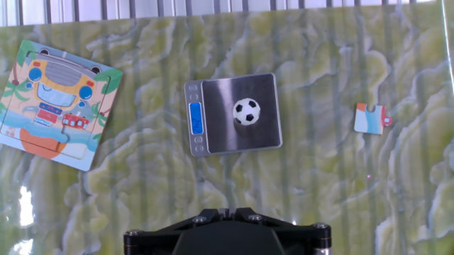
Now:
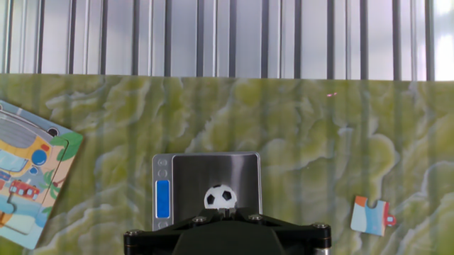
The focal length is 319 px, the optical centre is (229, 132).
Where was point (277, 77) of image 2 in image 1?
[284, 8]
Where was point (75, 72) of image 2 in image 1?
[109, 18]
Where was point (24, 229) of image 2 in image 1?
[78, 155]
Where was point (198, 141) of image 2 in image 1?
[221, 69]
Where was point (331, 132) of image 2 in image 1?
[333, 52]
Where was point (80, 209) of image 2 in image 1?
[125, 134]
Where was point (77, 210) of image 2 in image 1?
[123, 135]
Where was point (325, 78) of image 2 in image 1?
[325, 6]
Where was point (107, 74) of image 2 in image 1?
[137, 17]
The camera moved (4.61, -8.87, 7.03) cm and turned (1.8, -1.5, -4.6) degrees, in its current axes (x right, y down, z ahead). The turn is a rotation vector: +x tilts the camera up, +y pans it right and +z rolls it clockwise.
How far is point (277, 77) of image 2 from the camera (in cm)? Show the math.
Match in image 1: (284, 8)
Lens distortion: small
Without the rotation = (284, 8) rotated by (-1.8, 1.5, 4.6) degrees = (301, 24)
Parallax in y = 24 - 77 = -53 px
Pixels from centre = 24 - 132 = -108 px
Depth = (focal length × move down - pixels from centre × move ahead) / parallax = (319 × (-8.87) - (-108) × 7.03) / (-53) = (-2829.53 - (-759.24)) / (-53) = -2070.29 / (-53) = 39.1 cm
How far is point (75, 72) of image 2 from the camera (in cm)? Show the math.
Match in image 1: (109, 18)
Lens distortion: small
Without the rotation = (109, 18) rotated by (-1.8, 1.5, 4.6) degrees = (129, 21)
Parallax in x = 129 - 75 = 54 px
Pixels from centre = 129 - 229 = -100 px
Depth = (focal length × move right - pixels from centre × move ahead) / parallax = (319 × 4.61 - (-100) × 7.03) / 54 = (1470.59 - (-703)) / 54 = 2173.59 / 54 = 40.3 cm
